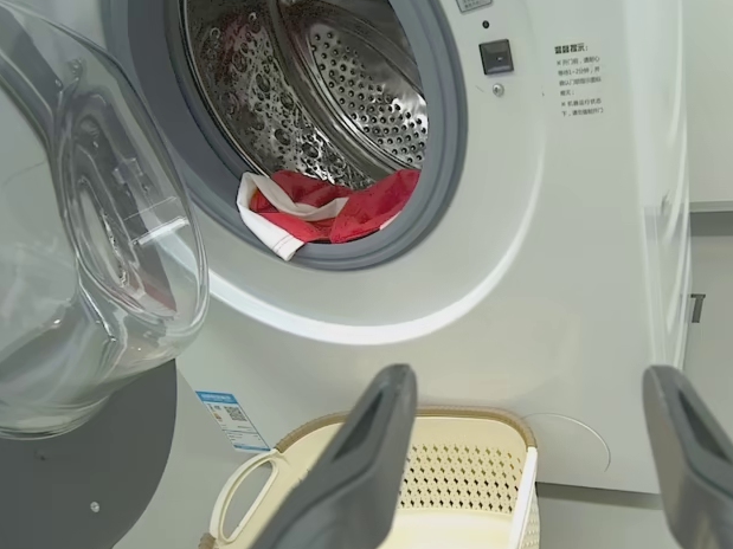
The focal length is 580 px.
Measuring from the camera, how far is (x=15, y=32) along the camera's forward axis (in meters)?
0.362

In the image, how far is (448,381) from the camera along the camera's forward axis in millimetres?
488

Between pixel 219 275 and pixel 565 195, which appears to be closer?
pixel 565 195

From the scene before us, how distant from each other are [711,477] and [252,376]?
571 millimetres

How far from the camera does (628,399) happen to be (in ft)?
1.354

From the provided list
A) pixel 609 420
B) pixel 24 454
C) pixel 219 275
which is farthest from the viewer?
pixel 219 275

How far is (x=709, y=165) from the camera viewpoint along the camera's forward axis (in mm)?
744

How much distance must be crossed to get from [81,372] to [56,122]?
0.460 feet

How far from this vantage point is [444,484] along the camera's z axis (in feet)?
1.742

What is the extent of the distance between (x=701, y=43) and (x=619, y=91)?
0.512 meters

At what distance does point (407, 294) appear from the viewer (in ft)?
1.555

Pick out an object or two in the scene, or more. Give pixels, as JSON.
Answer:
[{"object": "steel drum", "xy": [341, 82]}]

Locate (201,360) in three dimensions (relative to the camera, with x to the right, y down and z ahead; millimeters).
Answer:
(-161, 88, 634)

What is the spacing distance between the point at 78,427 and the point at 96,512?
47 mm

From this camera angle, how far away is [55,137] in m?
0.366

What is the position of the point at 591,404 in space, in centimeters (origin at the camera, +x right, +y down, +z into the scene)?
(17.4, 10.2, 43.1)

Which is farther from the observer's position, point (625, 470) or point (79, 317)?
point (625, 470)

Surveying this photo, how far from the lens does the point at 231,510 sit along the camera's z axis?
0.499 m
